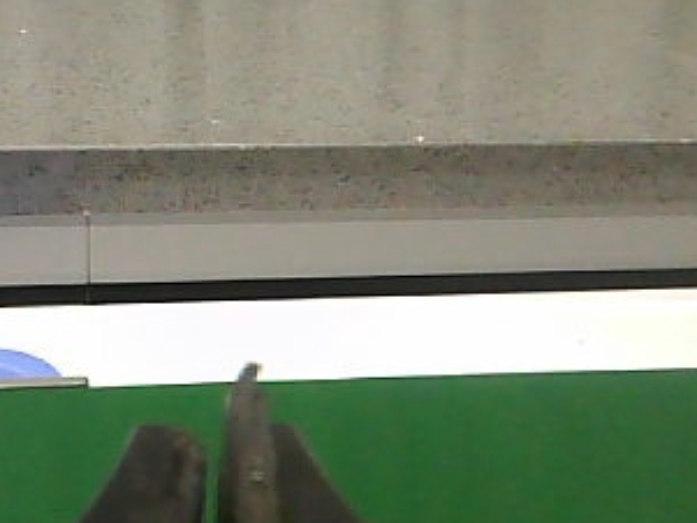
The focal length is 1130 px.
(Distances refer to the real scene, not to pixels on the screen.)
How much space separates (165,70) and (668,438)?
375mm

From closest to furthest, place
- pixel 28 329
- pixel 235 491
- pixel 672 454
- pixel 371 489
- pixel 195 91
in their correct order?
1. pixel 235 491
2. pixel 371 489
3. pixel 672 454
4. pixel 28 329
5. pixel 195 91

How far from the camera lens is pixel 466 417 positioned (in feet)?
1.42

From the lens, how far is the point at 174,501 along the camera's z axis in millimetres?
97

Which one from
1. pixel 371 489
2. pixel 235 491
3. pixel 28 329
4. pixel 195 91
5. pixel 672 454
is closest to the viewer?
pixel 235 491

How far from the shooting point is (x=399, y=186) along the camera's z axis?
0.61 meters

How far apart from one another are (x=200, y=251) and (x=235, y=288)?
3.2cm

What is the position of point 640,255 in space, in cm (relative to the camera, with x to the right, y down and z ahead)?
(16.2, -0.4, 66.3)

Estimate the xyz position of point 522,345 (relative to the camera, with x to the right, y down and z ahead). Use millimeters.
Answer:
(90, 44, 610)

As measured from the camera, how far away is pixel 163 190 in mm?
585

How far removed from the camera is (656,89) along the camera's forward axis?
2.292 feet

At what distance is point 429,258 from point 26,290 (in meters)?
0.22

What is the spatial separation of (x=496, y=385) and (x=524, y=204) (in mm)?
195

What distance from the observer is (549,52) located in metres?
0.75

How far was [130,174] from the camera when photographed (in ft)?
1.89

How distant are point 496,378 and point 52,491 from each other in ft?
0.59

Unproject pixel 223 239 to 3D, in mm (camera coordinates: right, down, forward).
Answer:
(-67, -12, 610)

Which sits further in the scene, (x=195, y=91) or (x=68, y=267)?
(x=195, y=91)

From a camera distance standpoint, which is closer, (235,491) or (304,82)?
(235,491)

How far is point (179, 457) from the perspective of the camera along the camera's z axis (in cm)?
10.5

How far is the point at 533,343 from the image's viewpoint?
61.0 centimetres

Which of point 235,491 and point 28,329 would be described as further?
point 28,329

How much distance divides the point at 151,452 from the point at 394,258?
53.0 centimetres
